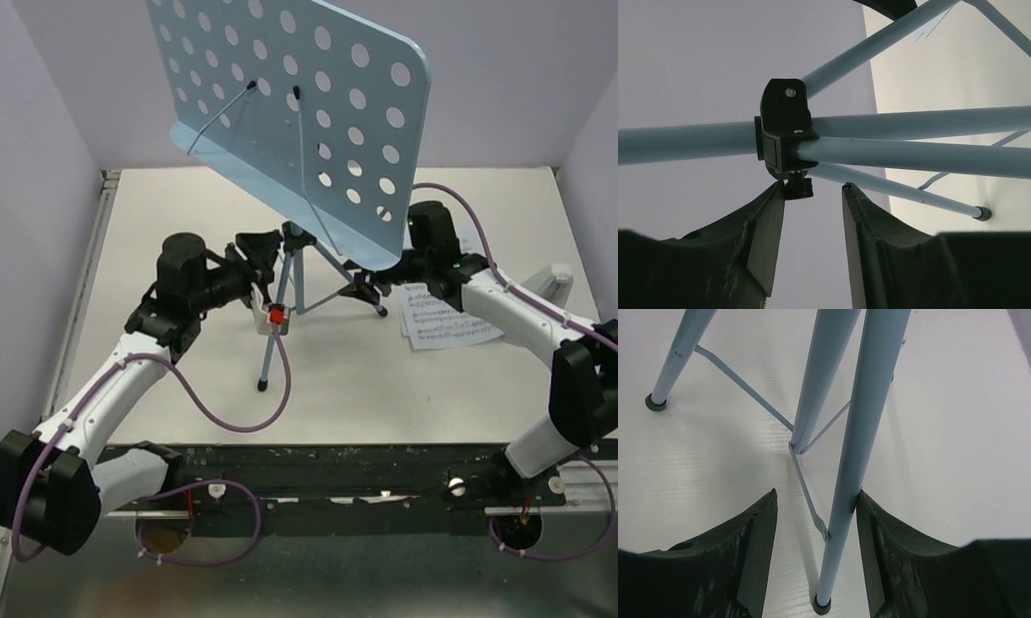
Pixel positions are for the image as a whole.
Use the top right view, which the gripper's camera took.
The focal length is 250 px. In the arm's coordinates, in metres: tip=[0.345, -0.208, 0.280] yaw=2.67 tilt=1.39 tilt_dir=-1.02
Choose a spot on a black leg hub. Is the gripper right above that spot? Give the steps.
Black leg hub: at (782, 132)
Going straight down, the gripper lands at: (815, 189)
Offset right in the image ≈ -0.007 m
Offset up in the image ≈ 0.034 m
Image right, in the arm's axes = (cos(yaw), sin(yaw)) = (cos(2.67), sin(2.67)) = (-0.891, 0.454)
Image up, in the arm's axes = (-sin(yaw), cos(yaw)) = (-0.454, -0.891)
Move = offset right × image right + offset up × image up = -0.007 × (-0.891, 0.454) + 0.034 × (-0.454, -0.891) = (-0.009, -0.033) m
Goal = tip + move = (0.345, -0.208) + (-0.009, -0.033) = (0.336, -0.241) m
Length of the move = √((-0.009)² + (-0.033)²) = 0.034 m
Lined up (within 0.02 m)? 0.034 ≥ 0.02, so no
